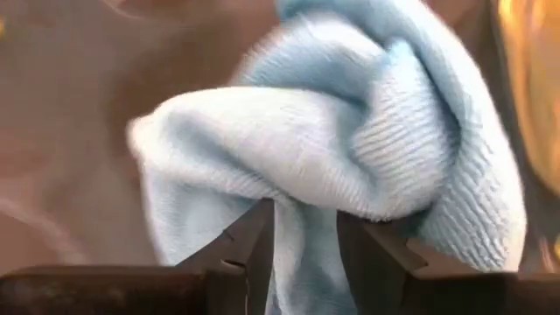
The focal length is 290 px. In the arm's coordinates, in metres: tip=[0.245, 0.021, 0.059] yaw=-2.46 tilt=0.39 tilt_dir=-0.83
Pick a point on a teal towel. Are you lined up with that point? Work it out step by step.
Teal towel: pixel (351, 131)
Where the gripper would land: (308, 207)
Offset right in the image ≈ 0.011 m
Offset up in the image ≈ 0.026 m
Image right, in the arm's axes = (cos(yaw), sin(yaw)) = (cos(-2.46), sin(-2.46)) = (-0.777, -0.630)
Image up, in the arm's axes = (-sin(yaw), cos(yaw)) = (0.630, -0.777)
Move = offset right * image right + offset up * image up = 0.011 * (-0.777, -0.630) + 0.026 * (0.630, -0.777) = (0.008, -0.027) m
Goal = tip + move = (0.245, 0.021) + (0.008, -0.027) = (0.253, -0.006) m
Length of the move = sqrt(0.008^2 + (-0.027)^2) = 0.028 m
Lined up (within 0.02 m)? 0.028 >= 0.02, so no
